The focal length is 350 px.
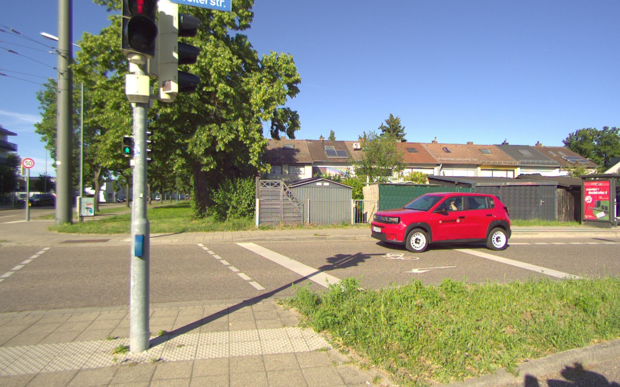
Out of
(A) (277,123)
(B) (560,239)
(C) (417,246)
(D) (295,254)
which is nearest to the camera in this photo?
(D) (295,254)

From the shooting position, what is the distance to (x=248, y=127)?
13.2m

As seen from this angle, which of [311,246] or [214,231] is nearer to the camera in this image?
[311,246]

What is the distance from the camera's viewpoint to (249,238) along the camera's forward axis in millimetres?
10282

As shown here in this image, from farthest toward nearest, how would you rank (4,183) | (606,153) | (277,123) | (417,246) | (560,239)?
(606,153) > (4,183) > (277,123) > (560,239) > (417,246)

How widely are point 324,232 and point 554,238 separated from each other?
7.52 meters

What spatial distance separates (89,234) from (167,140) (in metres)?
4.42

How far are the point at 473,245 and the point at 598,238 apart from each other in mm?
5603

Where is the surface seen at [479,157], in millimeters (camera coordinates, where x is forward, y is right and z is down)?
(41355, 19827, -4043)

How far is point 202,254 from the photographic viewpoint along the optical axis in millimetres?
7779

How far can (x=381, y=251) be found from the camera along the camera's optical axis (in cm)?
860

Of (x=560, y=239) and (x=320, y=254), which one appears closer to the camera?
(x=320, y=254)

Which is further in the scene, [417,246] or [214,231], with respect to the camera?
[214,231]

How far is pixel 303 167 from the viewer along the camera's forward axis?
3716 cm

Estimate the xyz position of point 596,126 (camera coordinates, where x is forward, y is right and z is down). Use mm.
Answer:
(76077, 61344, -13872)

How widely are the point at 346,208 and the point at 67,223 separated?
420 inches

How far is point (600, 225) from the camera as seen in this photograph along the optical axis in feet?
49.6

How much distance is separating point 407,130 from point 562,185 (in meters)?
45.1

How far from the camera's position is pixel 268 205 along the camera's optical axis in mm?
13657

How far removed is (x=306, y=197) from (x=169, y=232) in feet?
17.4

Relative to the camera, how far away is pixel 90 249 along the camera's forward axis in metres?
8.34

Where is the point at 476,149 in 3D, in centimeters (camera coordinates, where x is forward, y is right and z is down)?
(4378, 2060, -528)

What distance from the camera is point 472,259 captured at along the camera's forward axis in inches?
309
